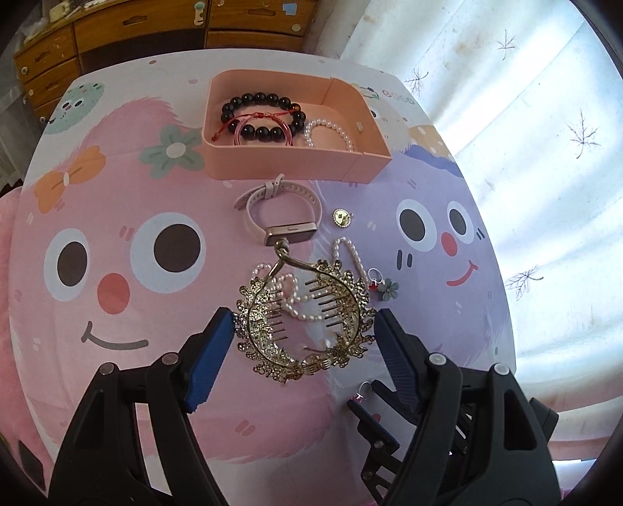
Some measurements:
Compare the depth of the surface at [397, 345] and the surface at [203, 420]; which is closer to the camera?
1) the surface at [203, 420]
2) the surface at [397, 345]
2) the surface at [397, 345]
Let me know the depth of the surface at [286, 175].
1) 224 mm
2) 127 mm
1) 224 mm
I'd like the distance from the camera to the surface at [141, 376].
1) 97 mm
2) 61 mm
2) 61 mm
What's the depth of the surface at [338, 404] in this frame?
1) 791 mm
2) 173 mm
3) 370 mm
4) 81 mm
2) 173 mm
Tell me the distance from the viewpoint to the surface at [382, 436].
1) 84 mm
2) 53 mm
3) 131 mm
3) 131 mm
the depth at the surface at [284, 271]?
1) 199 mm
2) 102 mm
1) 199 mm
